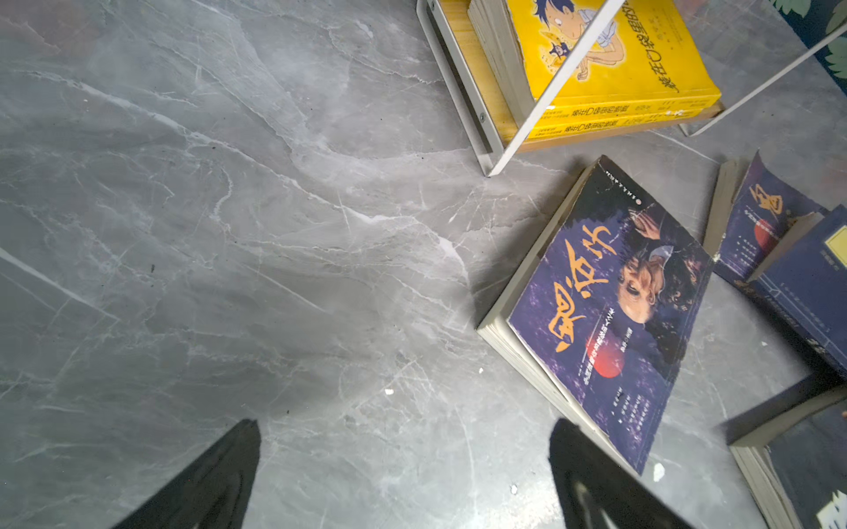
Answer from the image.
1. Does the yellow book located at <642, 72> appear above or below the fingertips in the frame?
Above.
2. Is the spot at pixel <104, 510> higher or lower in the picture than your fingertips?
Lower.
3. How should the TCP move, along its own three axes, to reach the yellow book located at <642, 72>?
Right by 21.7 cm; up by 11.6 cm; forward by 24.9 cm.
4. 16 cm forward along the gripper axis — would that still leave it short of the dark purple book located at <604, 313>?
No.
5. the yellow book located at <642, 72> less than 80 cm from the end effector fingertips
Yes.
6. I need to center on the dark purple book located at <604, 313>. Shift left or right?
Right.
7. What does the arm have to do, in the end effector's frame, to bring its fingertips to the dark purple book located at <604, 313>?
Right by 15.8 cm; down by 4.6 cm; forward by 13.0 cm.
